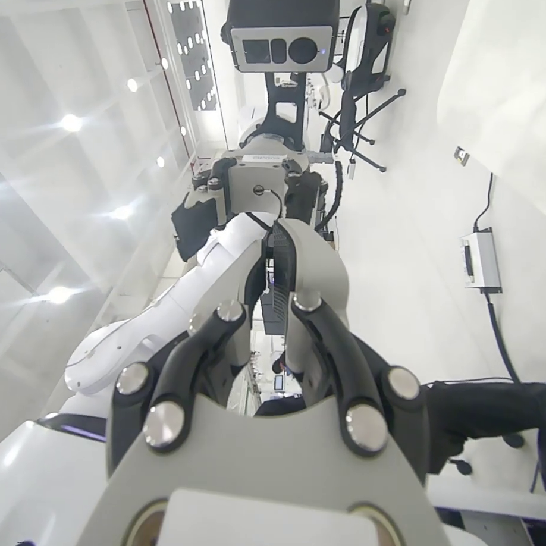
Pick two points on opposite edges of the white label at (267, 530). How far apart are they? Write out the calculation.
Real size ~ 3.6 cm
Edges: (161, 530), (376, 530)
Size in pixels = 376 - 161 = 215 px
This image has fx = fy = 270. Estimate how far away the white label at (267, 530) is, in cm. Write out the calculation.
Depth = focal length * real size / size in pixels = 270 * 3.6 / 215 = 4.5 cm
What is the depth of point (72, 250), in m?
4.12
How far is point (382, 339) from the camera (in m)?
2.41
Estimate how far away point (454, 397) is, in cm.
74.0
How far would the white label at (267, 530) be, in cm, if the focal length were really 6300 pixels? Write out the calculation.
Depth = focal length * real size / size in pixels = 6300 * 3.6 / 215 = 105.5 cm
